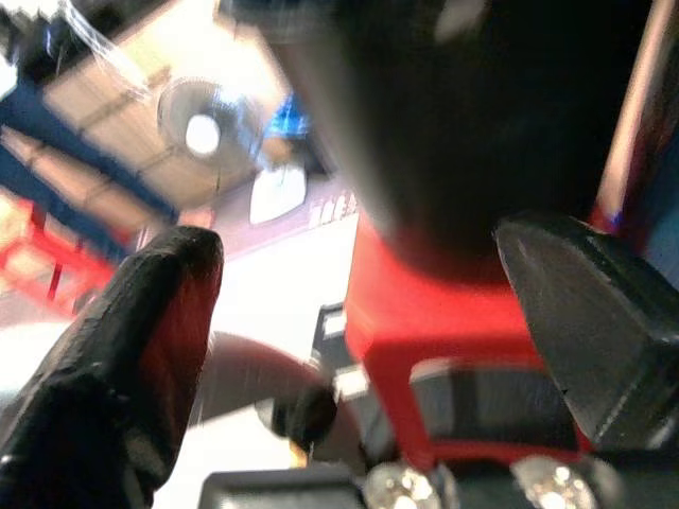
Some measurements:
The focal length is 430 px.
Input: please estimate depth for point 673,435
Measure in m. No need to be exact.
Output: 0.06 m.
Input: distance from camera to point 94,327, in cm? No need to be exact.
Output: 6 cm.
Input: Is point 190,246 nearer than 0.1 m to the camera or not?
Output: Yes.
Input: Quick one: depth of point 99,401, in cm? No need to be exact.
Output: 6 cm.
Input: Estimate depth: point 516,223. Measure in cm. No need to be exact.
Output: 9 cm.
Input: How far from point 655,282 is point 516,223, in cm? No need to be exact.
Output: 3 cm.
